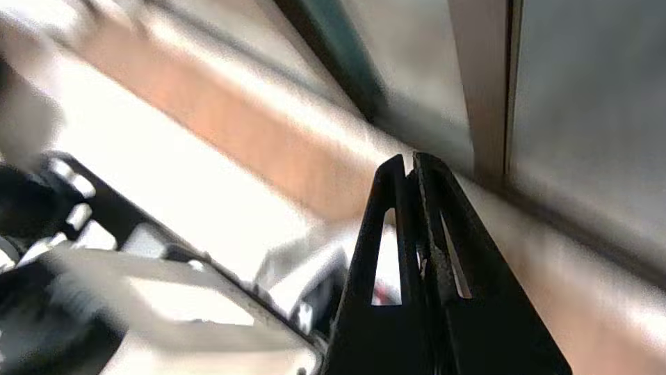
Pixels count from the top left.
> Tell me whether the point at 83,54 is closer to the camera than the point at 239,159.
No.
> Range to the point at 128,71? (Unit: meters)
~1.75 metres.
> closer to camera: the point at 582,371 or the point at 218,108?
The point at 582,371.
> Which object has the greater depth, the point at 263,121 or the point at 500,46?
The point at 263,121.
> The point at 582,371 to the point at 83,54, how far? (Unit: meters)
~2.02 metres.
